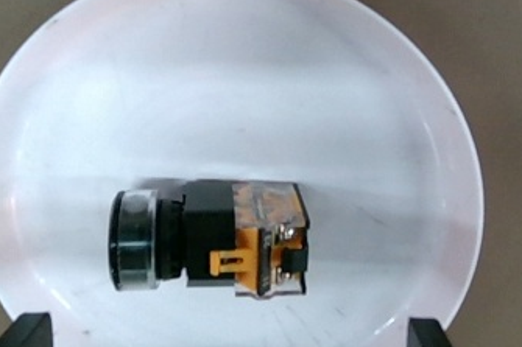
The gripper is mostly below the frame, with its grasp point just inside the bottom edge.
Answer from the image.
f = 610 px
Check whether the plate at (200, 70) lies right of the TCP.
no

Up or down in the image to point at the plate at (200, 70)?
Up, in its own frame.

